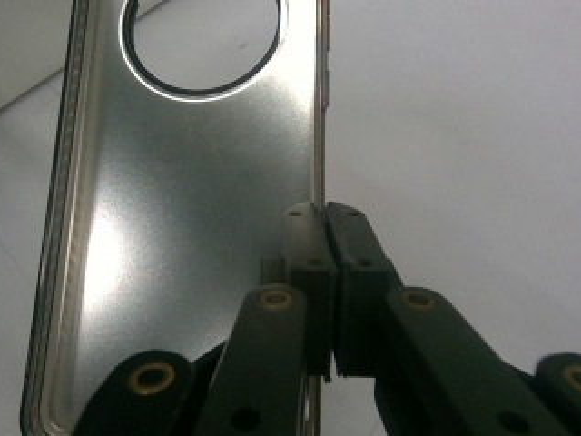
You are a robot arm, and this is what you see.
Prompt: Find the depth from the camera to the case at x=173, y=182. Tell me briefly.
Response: It's about 100 mm away.

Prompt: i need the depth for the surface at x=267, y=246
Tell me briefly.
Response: 98 mm or so.

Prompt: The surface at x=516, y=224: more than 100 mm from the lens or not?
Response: yes

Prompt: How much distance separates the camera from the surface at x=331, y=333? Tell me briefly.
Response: Estimated at 74 mm.

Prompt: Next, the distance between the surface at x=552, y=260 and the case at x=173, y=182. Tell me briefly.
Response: Looks like 191 mm.

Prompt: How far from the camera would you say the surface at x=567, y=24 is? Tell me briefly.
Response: That's 274 mm.

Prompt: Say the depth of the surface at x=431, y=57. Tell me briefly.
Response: Roughly 272 mm.

